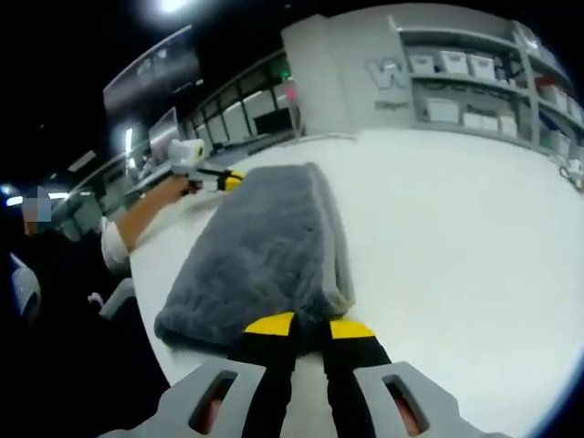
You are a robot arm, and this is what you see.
Distance from camera: which is greater, pixel (253, 89) or pixel (200, 156)?
pixel (253, 89)
What depth would a depth sensor at the camera report for pixel (368, 92)?
around 221 centimeters
distance camera pixel (417, 366)
around 8 centimeters
